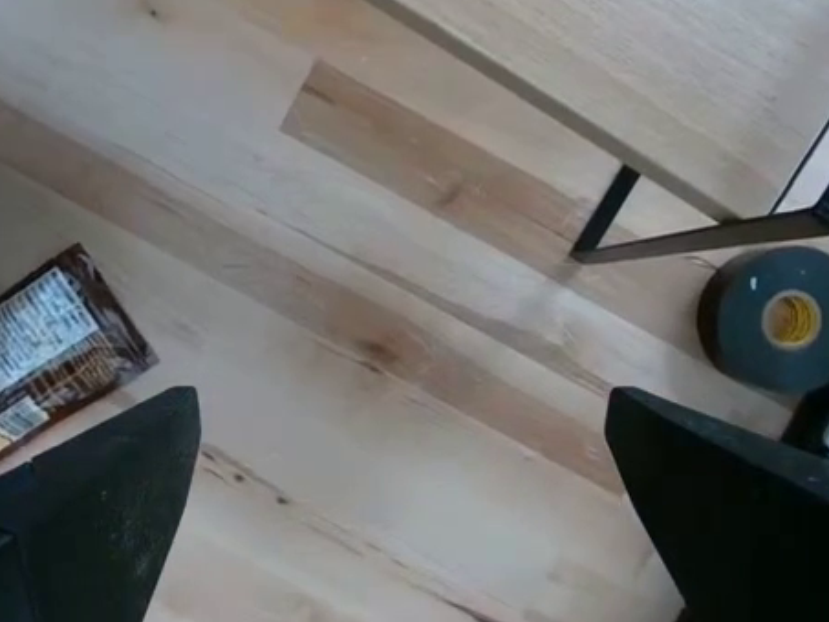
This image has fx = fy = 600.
Estimate the distance between the fingertips and the brown packet seen at (x=53, y=350). Use cm. Round it. Answer in JSON.
Answer:
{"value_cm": 27}
How far away from the viewer does the black tape roll seen at (x=782, y=306) sit, in cm? Round it. Answer in JSON.
Answer:
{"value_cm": 31}
How far is the black tape roll seen at (x=782, y=306) displaced sideways from the gripper fingers, in cm? Round it. Answer in JSON. Use signs: + is right.
Answer:
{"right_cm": 22}
